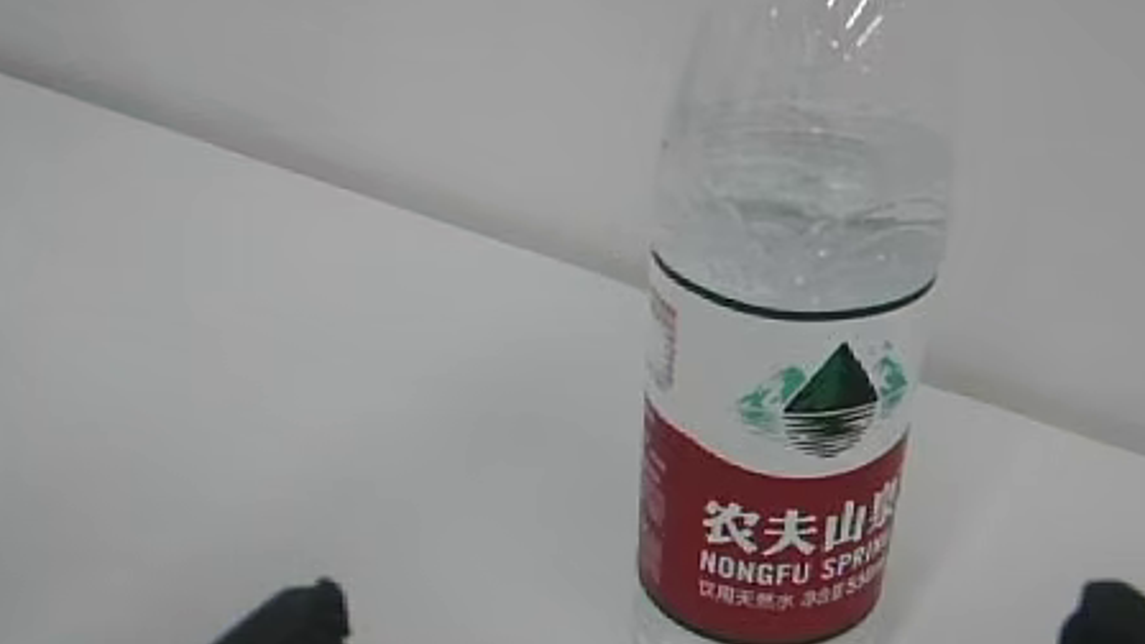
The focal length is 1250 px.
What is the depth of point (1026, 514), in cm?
40.7
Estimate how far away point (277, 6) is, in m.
0.581
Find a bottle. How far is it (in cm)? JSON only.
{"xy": [793, 290], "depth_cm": 25.0}
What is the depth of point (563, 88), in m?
0.521
